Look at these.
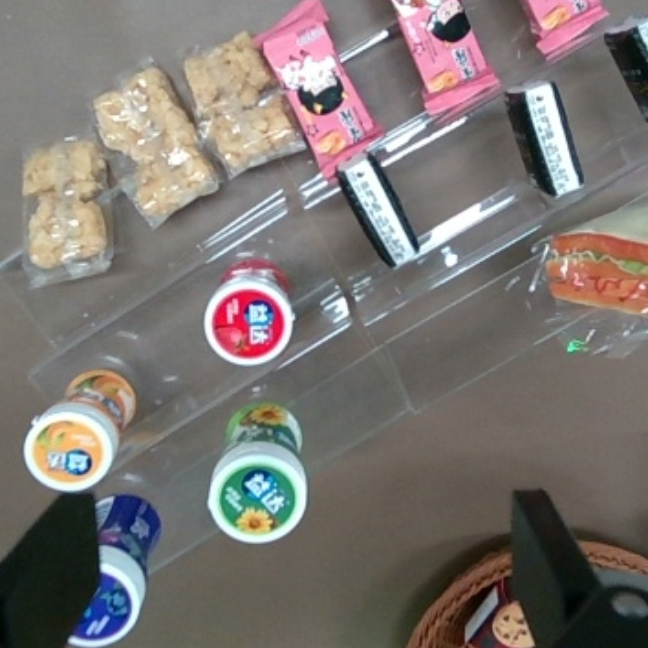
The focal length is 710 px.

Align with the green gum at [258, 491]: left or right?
Left.

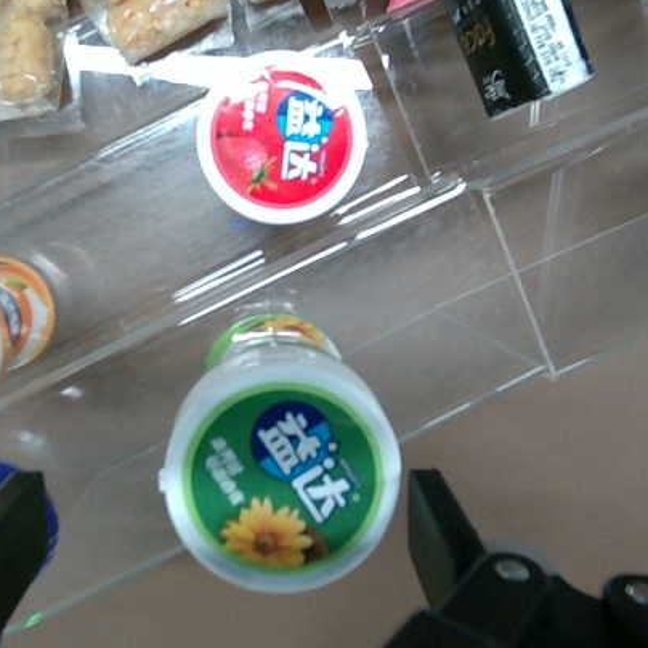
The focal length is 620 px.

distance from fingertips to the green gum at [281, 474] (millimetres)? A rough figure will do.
21 mm.

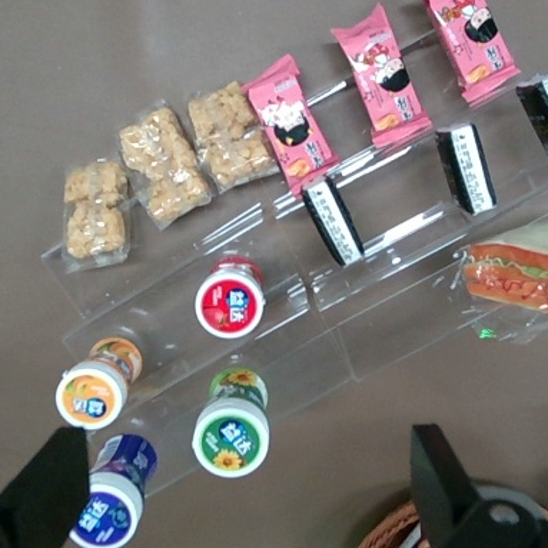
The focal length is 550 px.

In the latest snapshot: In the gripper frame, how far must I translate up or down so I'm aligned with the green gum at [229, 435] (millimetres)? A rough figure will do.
116 mm down.

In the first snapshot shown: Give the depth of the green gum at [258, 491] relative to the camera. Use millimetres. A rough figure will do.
394 mm.

